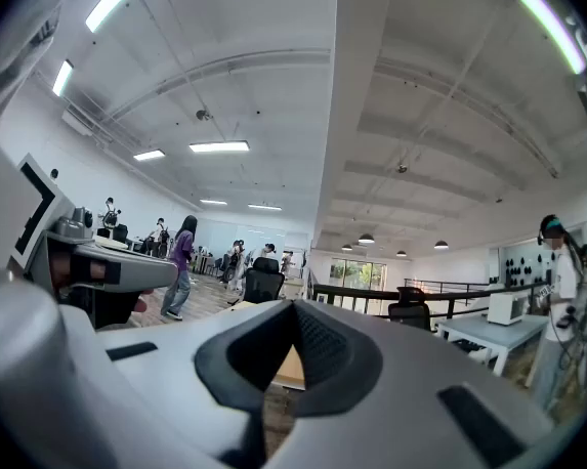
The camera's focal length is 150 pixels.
The range from the camera to the point at (x=397, y=232) is 625cm.
The point at (x=193, y=158) has a depth from the camera of 398cm.
Compared with the point at (x=297, y=159), the point at (x=248, y=177) is farther from the lens by 127cm.
The distance from the camera to the point at (x=283, y=153) comes out to 348cm.
As the crow flies, the point at (x=193, y=158) to the point at (x=341, y=192) is 491cm.
